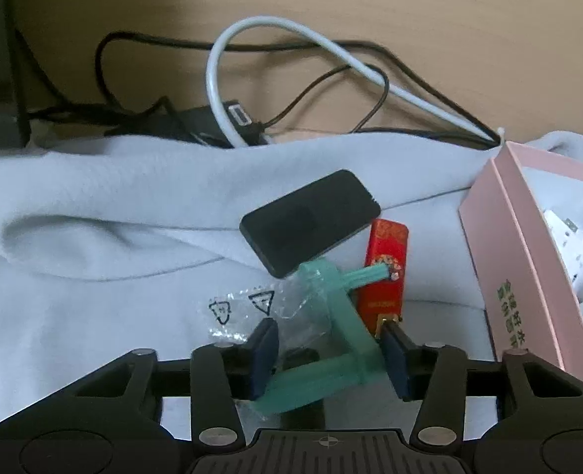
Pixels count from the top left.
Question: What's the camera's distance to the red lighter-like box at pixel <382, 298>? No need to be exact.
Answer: 18 cm.

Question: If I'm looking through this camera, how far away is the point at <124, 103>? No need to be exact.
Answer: 29 cm.

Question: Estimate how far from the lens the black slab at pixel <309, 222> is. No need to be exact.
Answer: 21 cm.

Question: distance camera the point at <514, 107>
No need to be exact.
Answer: 28 cm.

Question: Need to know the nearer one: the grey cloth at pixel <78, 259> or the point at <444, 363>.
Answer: The point at <444, 363>.

